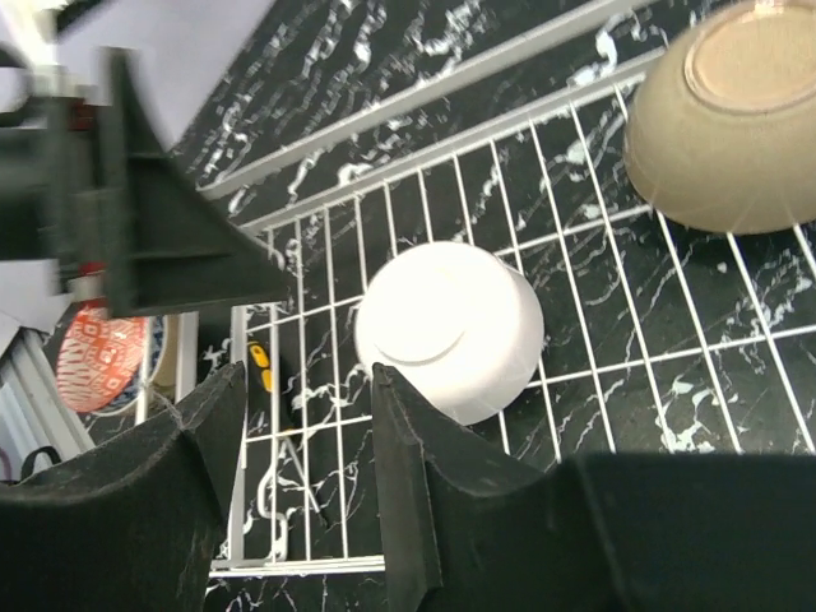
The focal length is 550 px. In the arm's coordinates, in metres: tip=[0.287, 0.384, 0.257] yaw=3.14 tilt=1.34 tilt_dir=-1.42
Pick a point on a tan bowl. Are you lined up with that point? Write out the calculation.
Tan bowl: at (763, 115)
Where the gripper would land if lowered vertically: (529, 475)
Error right in the image ≈ 0.145 m
Error up in the image ≈ 0.124 m
Image right, in the arm's axes = (cos(yaw), sin(yaw)) = (cos(3.14), sin(3.14)) = (-1.000, 0.002)
Image up, in the arm's axes = (-sin(yaw), cos(yaw)) = (-0.002, -1.000)
Move = error right × image right + error up × image up = 0.145 × (-1.000, 0.002) + 0.124 × (-0.002, -1.000) = (-0.145, -0.124) m
Target = tip + move = (0.287, 0.384) + (-0.145, -0.124) = (0.142, 0.260) m
Length of the move = √((-0.145)² + (-0.124)²) = 0.191 m
Lined up (within 0.02 m)? 0.191 ≥ 0.02, so no
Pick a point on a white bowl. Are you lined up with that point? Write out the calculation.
White bowl: at (449, 329)
Where the gripper would land if lowered vertically: (529, 475)
Error right in the image ≈ -0.007 m
Error up in the image ≈ 0.064 m
Image right, in the arm's axes = (cos(yaw), sin(yaw)) = (cos(3.14), sin(3.14)) = (-1.000, 0.002)
Image up, in the arm's axes = (-sin(yaw), cos(yaw)) = (-0.002, -1.000)
Move = error right × image right + error up × image up = -0.007 × (-1.000, 0.002) + 0.064 × (-0.002, -1.000) = (0.007, -0.064) m
Target = tip + move = (0.287, 0.384) + (0.007, -0.064) = (0.294, 0.320) m
Length of the move = √(0.007² + (-0.064)²) = 0.064 m
Lined up (within 0.02 m)? 0.064 ≥ 0.02, so no
